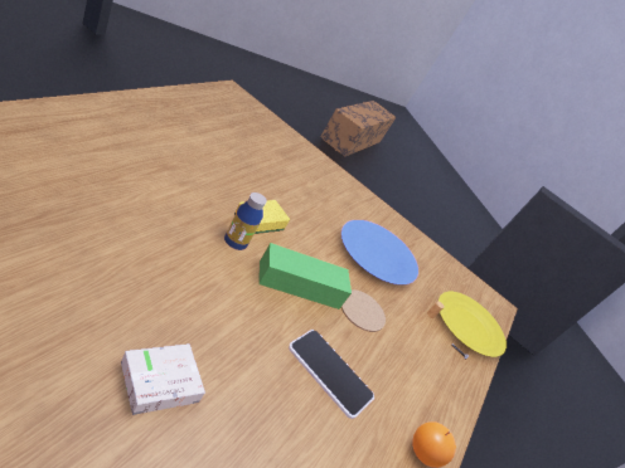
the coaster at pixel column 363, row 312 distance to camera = 0.913 m
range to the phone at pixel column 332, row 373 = 0.762 m
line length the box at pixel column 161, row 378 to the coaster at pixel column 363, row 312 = 0.420 m
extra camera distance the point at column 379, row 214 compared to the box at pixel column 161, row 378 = 0.632 m
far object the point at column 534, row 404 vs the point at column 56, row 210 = The point at column 534, row 404
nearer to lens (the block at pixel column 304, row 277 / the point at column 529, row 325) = The block at pixel column 304, row 277
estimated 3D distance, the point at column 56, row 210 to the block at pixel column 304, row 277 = 0.407 m
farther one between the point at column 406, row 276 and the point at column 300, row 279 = The point at column 406, row 276
